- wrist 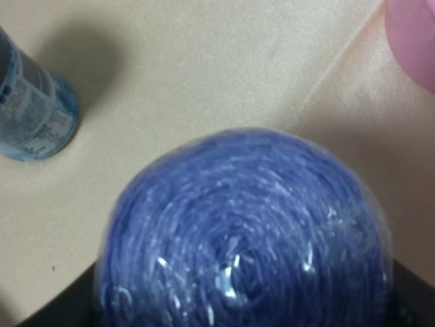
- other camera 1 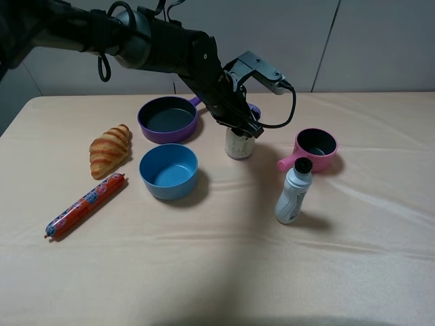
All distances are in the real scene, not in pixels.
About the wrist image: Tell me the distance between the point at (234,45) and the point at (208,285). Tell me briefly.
Just about 16.4 cm.
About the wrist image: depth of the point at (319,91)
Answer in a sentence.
Its depth is about 20.7 cm.
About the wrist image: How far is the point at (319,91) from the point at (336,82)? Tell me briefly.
0.9 cm
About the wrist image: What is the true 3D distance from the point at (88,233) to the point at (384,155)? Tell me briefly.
Around 14.8 cm, point to point.
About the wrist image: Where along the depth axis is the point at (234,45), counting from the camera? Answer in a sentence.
Its depth is about 21.4 cm.
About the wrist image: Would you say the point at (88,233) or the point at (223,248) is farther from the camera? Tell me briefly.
Farther: the point at (88,233)
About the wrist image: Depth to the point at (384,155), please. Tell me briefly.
Looks like 19.9 cm.
